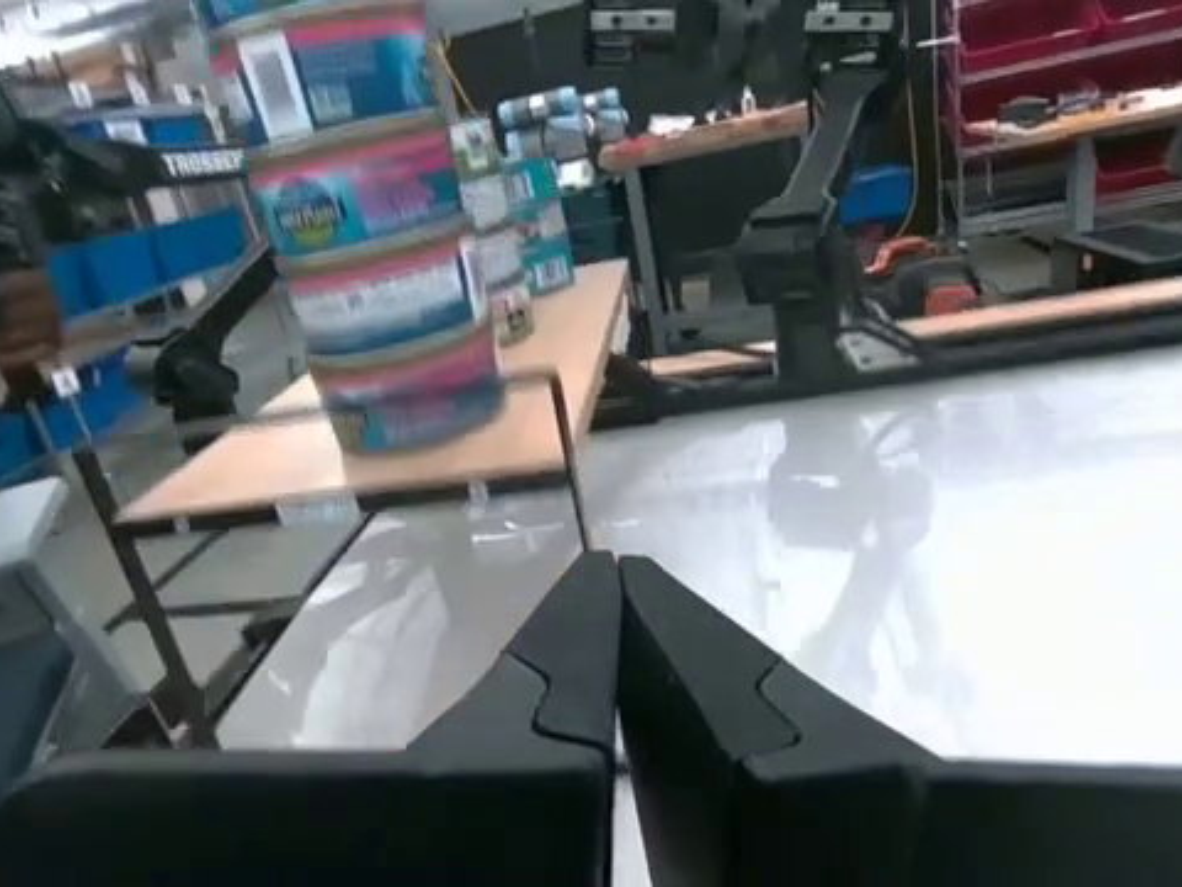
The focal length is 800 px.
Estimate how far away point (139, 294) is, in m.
3.888
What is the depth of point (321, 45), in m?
0.276
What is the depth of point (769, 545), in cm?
49.1
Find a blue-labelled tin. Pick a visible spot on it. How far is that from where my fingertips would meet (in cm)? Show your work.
Where the fingertips would meet: pixel (624, 584), depth ~ 10.9 cm
Blue-labelled tin: pixel (355, 186), depth ~ 29.2 cm
Ahead = object depth - fingertip depth = 29.2 - 10.9 = 18.3 cm
Right of the fingertips ~ -8.1 cm
Down from the fingertips ~ -11.5 cm
Total distance = sqrt(ahead**2 + right**2 + down**2) = sqrt(18.3**2 + (-8.1)**2 + (-11.5)**2) = 23.1 cm
